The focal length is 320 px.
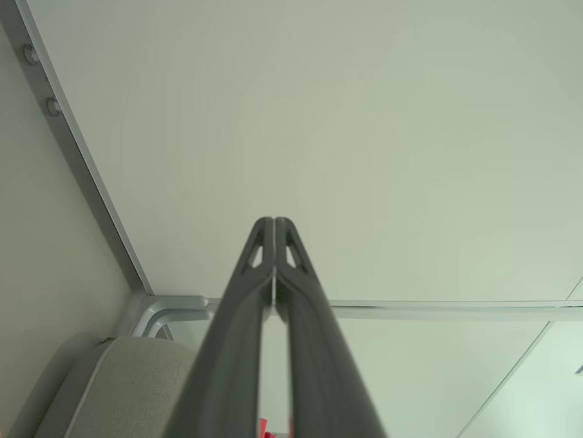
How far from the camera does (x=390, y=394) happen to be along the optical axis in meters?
1.168

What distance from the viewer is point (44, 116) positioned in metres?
0.586

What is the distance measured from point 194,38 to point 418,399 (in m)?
1.333

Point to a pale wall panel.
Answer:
(366, 117)

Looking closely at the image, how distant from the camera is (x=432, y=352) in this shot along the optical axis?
99.0 centimetres

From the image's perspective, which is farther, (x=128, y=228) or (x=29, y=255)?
(x=128, y=228)

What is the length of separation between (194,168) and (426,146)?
0.453m

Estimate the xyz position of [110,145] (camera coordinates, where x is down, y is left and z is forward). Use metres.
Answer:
(-0.151, 0.371, 0.605)

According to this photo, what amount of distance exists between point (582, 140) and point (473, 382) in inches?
34.14

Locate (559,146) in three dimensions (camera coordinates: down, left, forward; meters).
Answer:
(-0.130, -0.478, 0.580)

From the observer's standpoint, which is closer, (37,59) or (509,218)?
(37,59)

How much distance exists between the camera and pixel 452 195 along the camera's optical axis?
65.5cm

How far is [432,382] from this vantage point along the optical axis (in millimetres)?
1104

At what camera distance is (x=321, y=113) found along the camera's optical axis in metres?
0.560

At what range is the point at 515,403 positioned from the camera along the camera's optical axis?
118.5 cm

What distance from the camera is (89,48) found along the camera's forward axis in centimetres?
49.2

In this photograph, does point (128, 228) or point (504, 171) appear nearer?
point (504, 171)

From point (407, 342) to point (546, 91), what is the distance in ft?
2.382
